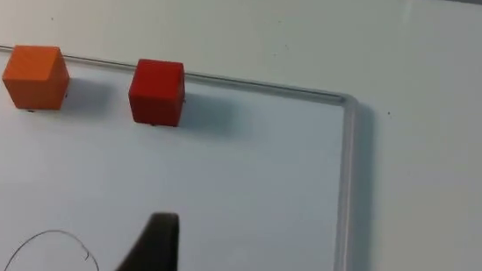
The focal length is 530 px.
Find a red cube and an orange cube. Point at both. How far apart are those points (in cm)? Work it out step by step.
Red cube: pixel (158, 93), depth: about 53.5 cm
Orange cube: pixel (35, 77), depth: about 55.4 cm
Offset in the image plane: about 12.9 cm
Depth offset = 55.4 - 53.5 = 1.9 cm
Straight-line distance = sqrt(offset in the image plane^2 + depth offset^2) = sqrt(12.9^2 + 1.9^2) = 13.0 cm
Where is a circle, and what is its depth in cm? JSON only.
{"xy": [53, 266], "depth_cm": 49.1}
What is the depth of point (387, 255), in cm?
49.1
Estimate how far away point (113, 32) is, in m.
0.671
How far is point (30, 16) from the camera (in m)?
0.694
